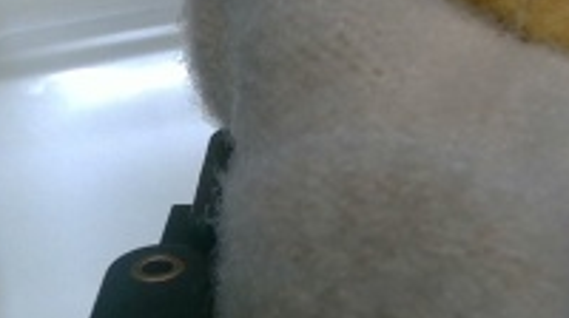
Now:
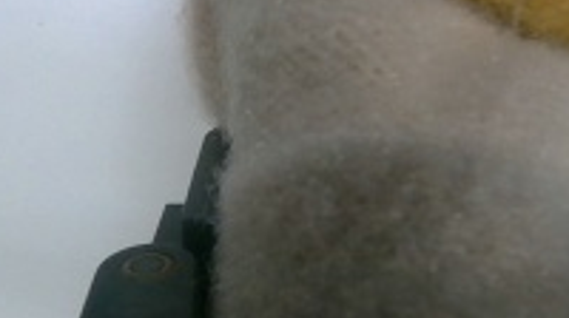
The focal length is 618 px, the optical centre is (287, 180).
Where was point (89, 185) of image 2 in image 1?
[78, 296]
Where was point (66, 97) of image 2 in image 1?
[52, 252]
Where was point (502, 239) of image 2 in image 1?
moved
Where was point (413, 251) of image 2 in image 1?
moved
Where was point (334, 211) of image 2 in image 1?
moved
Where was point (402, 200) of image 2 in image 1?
moved
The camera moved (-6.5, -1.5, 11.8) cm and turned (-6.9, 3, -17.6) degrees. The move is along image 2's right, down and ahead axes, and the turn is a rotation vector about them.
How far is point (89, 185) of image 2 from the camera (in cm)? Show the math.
In image 1: (78, 296)
Lens distortion: small
Without the rotation = (78, 296) rotated by (6.9, -3, 17.6) degrees = (29, 149)
Parallax in x = 29 - 89 = -60 px
Pixels from centre = 29 - 287 = -258 px
Depth = (focal length * move right - pixels from centre * move ahead) / parallax = (618 * (-6.5) - (-258) * 11.8) / (-60) = (-4017 - (-3044.4)) / (-60) = -972.6 / (-60) = 16.2 cm
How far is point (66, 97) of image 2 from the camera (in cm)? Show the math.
In image 1: (52, 252)
Lens distortion: small
Without the rotation = (52, 252) rotated by (6.9, -3, 17.6) degrees = (15, 98)
Parallax in x = 15 - 66 = -51 px
Pixels from centre = 15 - 287 = -272 px
Depth = (focal length * move right - pixels from centre * move ahead) / parallax = (618 * (-6.5) - (-272) * 11.8) / (-51) = (-4017 - (-3209.6)) / (-51) = -807.4 / (-51) = 15.8 cm
